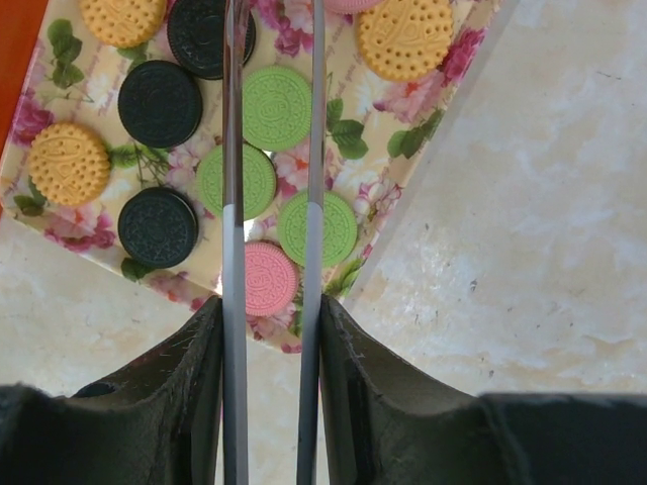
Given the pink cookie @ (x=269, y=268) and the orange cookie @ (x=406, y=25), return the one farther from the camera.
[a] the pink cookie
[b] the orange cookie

a

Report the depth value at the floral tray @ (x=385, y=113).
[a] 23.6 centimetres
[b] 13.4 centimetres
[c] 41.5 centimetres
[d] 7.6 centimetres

a

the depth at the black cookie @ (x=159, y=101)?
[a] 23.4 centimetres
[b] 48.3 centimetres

a

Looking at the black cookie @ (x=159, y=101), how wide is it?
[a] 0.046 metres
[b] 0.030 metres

a

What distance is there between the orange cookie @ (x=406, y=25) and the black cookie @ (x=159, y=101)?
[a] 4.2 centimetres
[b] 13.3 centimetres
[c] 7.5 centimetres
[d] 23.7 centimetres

b

